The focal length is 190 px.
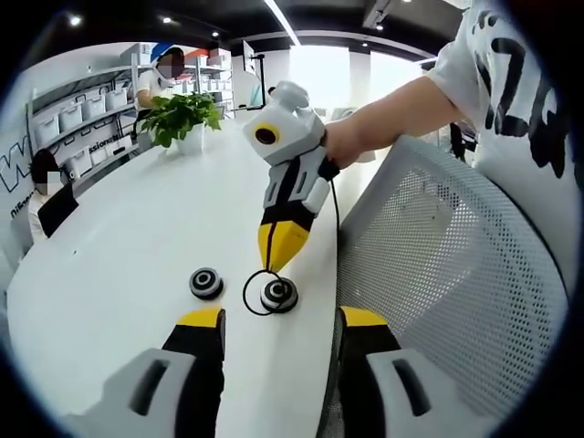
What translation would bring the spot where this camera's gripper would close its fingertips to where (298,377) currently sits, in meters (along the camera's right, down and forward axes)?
(0.007, 0.092, 0.027)

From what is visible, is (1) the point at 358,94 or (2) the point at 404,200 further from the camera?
(1) the point at 358,94

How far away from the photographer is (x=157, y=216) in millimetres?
362

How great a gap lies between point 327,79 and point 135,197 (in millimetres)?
5305

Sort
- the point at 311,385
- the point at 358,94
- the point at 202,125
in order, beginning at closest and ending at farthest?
the point at 311,385 → the point at 202,125 → the point at 358,94

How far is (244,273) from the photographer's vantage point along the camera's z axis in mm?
249

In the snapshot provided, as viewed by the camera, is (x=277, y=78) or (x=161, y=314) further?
(x=277, y=78)

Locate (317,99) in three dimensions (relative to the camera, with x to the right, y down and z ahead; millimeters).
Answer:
(759, -3229, 4340)

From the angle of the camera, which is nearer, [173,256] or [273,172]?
[273,172]

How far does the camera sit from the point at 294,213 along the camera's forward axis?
17.2cm

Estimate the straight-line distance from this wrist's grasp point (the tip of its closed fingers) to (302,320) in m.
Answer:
0.095

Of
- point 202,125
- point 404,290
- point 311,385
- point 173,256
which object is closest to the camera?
point 311,385

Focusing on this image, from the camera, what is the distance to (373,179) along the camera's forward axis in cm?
26.9

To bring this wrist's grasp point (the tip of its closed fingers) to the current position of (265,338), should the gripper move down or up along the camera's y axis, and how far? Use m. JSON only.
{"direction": "down", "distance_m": 0.065}

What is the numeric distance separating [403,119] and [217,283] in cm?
33.1

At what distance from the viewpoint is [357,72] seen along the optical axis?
3.710m

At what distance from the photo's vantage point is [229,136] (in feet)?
3.130

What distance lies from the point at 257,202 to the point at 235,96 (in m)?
5.186

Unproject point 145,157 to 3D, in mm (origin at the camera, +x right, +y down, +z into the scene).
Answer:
(-829, -375, 849)

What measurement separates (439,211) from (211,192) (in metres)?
0.448

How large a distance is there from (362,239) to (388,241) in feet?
0.180

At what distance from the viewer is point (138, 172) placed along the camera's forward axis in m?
0.640

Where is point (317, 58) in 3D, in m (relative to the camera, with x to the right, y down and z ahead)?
(0.759, -4.315, 3.710)

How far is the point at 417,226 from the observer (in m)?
0.180

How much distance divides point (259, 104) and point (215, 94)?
2.445m

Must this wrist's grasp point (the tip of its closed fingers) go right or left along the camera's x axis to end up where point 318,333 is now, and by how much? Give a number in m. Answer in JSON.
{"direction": "right", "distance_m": 0.028}

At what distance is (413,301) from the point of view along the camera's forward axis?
0.150m
